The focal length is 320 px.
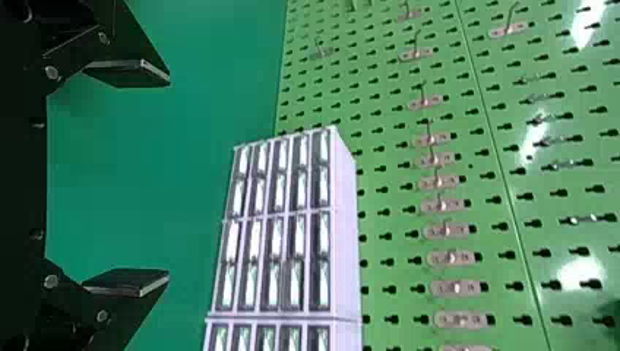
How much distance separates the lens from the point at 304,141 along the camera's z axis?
58.9cm

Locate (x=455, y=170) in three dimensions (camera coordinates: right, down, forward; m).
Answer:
(0.281, -0.016, 0.614)

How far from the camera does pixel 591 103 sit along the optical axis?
56.9cm

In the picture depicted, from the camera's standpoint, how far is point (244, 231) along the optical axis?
55.6cm

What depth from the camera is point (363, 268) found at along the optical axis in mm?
601

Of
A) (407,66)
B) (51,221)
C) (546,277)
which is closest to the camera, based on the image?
(51,221)

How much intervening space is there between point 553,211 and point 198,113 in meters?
0.633

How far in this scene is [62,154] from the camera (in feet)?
1.124

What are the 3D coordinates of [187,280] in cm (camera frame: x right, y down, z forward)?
(-19.3, 15.9, 49.2)

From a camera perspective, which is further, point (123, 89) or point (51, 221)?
point (123, 89)

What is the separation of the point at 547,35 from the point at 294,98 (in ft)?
1.933

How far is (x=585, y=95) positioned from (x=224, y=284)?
73.3cm

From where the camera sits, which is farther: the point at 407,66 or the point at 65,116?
the point at 407,66

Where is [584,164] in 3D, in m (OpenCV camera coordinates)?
(0.474, -0.024, 0.543)

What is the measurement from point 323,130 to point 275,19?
1.827ft

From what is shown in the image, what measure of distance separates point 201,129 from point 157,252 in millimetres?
231

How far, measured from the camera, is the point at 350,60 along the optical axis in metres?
0.851

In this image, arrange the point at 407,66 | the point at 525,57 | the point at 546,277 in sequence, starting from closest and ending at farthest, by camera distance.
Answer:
the point at 546,277 < the point at 525,57 < the point at 407,66

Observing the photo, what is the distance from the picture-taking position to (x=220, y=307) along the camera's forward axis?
0.516 meters

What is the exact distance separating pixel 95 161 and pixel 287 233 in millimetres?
286

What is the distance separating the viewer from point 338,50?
89.0cm

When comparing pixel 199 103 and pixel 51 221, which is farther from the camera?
pixel 199 103

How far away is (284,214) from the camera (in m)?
0.542
